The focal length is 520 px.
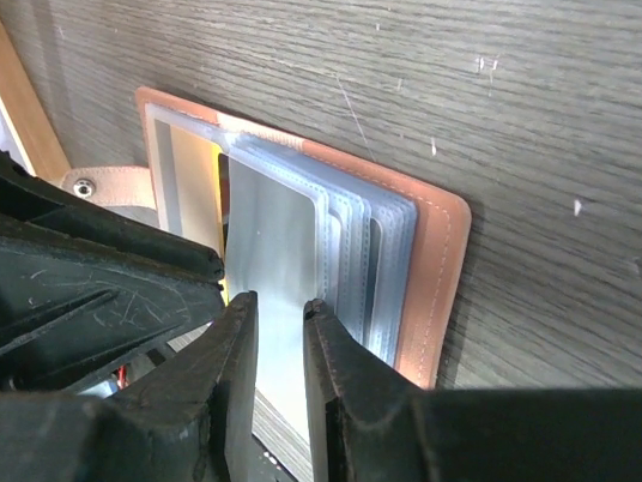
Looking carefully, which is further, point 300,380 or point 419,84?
point 300,380

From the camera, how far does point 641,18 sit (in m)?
0.086

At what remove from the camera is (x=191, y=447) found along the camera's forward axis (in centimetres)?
5.0

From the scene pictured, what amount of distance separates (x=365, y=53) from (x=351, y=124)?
0.062 feet

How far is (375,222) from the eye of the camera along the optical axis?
0.129 meters

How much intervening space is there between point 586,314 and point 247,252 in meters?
0.106

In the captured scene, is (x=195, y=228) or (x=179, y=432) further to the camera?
(x=195, y=228)

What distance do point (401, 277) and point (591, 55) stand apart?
64mm

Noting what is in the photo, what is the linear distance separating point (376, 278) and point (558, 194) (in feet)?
0.159

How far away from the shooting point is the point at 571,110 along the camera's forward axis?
9.9 cm

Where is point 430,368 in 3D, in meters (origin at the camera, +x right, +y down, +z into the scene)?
(0.029, 0.035, 0.142)

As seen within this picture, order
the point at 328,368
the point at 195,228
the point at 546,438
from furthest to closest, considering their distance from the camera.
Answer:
the point at 195,228
the point at 328,368
the point at 546,438

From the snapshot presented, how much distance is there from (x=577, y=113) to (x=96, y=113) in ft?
0.826

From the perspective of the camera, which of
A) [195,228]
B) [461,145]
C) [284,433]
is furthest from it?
[284,433]

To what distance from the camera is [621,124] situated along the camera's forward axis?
9.4 centimetres

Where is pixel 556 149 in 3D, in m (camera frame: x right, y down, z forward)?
(0.046, -0.018, 0.103)

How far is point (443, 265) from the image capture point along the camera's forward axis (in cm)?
12.9

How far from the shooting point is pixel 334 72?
0.139 metres

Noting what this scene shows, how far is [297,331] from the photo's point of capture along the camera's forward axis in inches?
6.90

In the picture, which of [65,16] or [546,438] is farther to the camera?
[65,16]

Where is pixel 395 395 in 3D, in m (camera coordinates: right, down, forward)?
(0.011, 0.023, 0.078)

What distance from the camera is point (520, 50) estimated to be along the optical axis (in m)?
0.102

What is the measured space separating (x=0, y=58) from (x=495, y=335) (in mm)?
377
